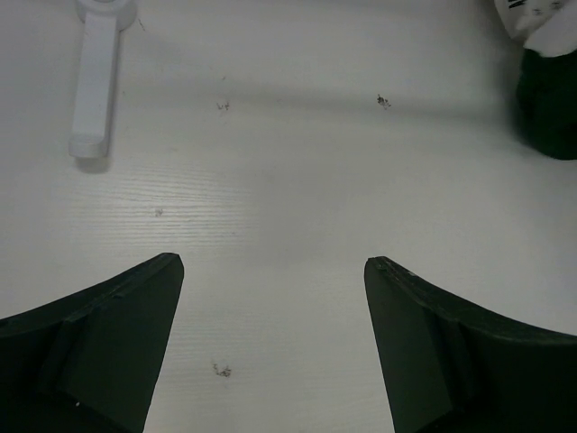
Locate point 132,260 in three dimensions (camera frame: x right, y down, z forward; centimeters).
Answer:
(-14.2, 3.5, 32.6)

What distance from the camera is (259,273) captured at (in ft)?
1.143

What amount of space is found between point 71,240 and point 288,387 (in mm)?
241

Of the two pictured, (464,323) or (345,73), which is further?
(345,73)

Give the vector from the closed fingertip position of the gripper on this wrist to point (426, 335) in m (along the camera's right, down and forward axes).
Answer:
(0.040, 0.011, -0.063)

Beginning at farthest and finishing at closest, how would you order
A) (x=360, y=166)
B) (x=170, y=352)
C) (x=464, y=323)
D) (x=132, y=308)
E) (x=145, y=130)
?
(x=360, y=166), (x=145, y=130), (x=170, y=352), (x=132, y=308), (x=464, y=323)

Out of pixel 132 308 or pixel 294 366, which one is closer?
pixel 132 308

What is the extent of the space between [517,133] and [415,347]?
492 mm

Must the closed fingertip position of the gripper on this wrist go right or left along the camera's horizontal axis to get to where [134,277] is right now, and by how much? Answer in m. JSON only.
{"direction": "left", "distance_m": 0.042}

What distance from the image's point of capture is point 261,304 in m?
0.341

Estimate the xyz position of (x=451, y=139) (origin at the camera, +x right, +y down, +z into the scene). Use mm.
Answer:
(210, -104, 443)

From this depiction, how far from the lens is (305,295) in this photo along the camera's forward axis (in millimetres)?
352

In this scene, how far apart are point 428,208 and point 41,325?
0.403 metres

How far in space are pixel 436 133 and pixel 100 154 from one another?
0.383 meters

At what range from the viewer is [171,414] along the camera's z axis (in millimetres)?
302

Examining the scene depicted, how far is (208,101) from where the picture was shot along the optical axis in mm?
384

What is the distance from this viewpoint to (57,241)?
0.317 metres

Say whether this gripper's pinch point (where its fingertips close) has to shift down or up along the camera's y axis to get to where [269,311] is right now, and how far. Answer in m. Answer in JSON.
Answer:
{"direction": "down", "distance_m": 0.070}

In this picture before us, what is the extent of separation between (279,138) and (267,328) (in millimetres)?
202

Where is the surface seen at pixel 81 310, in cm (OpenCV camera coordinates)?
(-4.9, 2.1, 8.4)

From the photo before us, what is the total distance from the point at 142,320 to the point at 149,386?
0.98 inches

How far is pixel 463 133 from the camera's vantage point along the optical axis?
1.475 ft

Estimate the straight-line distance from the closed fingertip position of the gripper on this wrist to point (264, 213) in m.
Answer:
0.218

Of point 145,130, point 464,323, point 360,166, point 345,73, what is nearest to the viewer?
point 464,323

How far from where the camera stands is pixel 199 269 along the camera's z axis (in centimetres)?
33.8

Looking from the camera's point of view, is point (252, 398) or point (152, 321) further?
point (252, 398)

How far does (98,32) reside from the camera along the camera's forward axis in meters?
0.355
